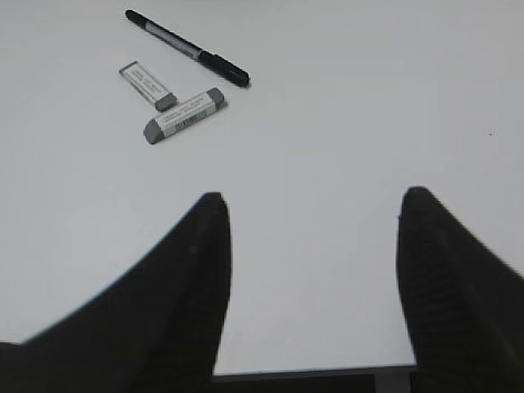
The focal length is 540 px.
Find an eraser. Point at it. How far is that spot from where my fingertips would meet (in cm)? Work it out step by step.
Where the fingertips would meet: at (317, 230), depth ≈ 12.1 cm
Eraser: at (205, 103), depth ≈ 41.8 cm
Forward = object depth - fingertip depth = 41.8 - 12.1 = 29.7 cm
Right of the fingertips ≈ -8.9 cm
Down from the fingertips ≈ -3.5 cm
Distance = √(forward² + right² + down²) = √(29.7² + (-8.9)² + (-3.5)²) = 31.2 cm
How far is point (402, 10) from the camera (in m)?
0.498
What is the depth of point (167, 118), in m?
0.409
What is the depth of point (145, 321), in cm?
7.3
